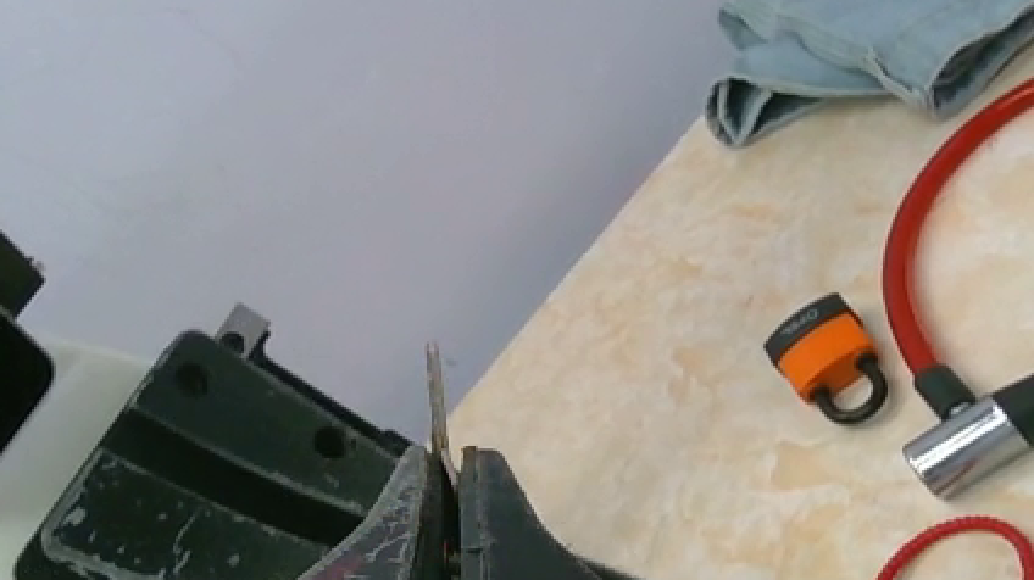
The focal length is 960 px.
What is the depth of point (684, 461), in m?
0.506
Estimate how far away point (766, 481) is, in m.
0.453
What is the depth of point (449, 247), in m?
0.777
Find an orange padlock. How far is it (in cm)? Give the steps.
Position in the image: (820, 347)
Opposite edges: (798, 393), (867, 335)
Size in pixels = √((867 - 798)² + (393 - 335)²) = 90 px
Actual size ≈ 4.1 cm
Depth = focal length · actual size / size in pixels = 960 · 4.1 / 90 = 43.7 cm
